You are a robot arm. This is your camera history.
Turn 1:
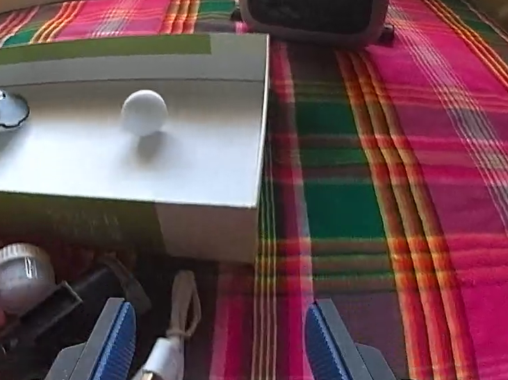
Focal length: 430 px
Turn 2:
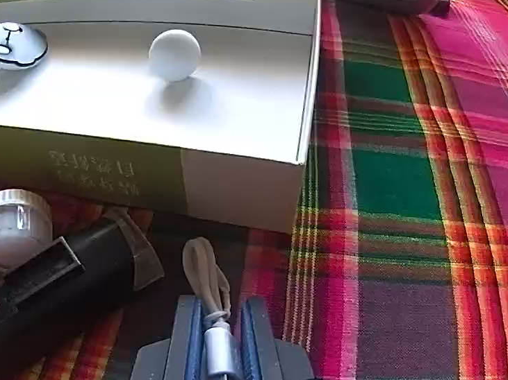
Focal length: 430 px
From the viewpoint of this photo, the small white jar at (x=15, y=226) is 5 inches away.
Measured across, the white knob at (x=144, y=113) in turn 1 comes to 1 inch.
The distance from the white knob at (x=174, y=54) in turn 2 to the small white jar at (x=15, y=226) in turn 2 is 5 inches.
